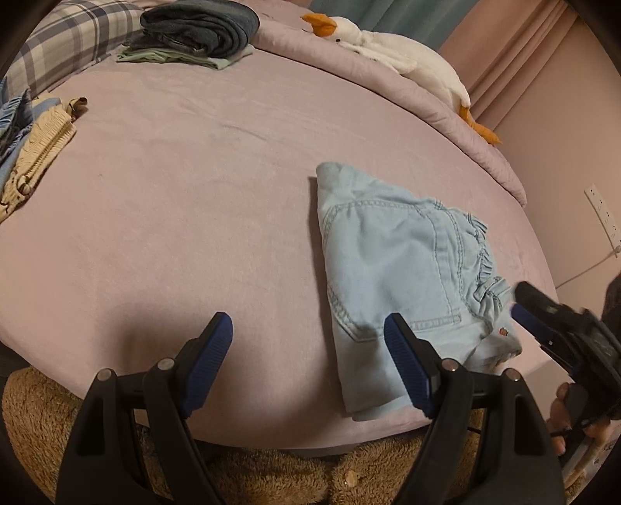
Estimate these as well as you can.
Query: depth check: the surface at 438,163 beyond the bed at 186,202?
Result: yes
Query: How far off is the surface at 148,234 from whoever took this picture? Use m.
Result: 0.132 m
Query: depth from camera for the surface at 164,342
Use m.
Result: 0.107 m
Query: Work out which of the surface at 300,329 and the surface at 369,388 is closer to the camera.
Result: the surface at 369,388
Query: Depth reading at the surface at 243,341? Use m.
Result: 0.127 m
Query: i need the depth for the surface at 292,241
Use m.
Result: 0.176 m
